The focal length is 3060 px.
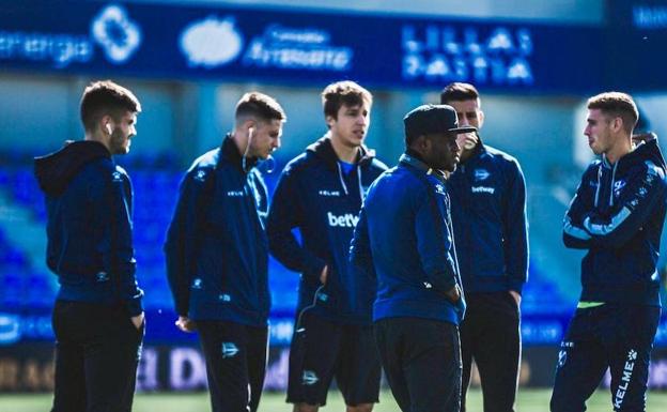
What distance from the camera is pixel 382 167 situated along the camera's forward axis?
16.6 meters

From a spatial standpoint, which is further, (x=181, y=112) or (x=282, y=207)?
(x=181, y=112)

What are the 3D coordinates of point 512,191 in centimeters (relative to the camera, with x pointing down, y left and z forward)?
(-8, -93, 1583)

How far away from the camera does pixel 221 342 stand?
49.6 ft

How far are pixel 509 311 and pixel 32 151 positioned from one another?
13.6 metres

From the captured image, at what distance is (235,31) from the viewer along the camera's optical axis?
95.6 feet

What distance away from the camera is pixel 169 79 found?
28766 millimetres

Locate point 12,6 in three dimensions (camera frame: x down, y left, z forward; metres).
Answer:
(-1.79, 2.90, 27.58)

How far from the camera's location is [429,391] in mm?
12578

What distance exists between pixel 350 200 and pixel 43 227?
538 inches

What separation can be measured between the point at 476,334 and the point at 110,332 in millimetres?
2628

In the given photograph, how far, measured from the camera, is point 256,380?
15445 millimetres

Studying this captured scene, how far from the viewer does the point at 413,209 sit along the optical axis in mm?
12648

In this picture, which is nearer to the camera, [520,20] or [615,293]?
[615,293]

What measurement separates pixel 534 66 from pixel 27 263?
5624mm

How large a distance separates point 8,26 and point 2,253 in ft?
9.18

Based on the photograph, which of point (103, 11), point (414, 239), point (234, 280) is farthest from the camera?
point (103, 11)

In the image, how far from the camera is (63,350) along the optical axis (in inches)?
537

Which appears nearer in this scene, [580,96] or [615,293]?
[615,293]

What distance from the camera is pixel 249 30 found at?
1150 inches

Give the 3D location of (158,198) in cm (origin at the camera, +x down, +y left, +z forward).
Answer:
(-7, 170, 2970)

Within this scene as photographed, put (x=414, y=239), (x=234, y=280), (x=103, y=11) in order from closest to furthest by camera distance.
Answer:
(x=414, y=239)
(x=234, y=280)
(x=103, y=11)

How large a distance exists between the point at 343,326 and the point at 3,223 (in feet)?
45.1
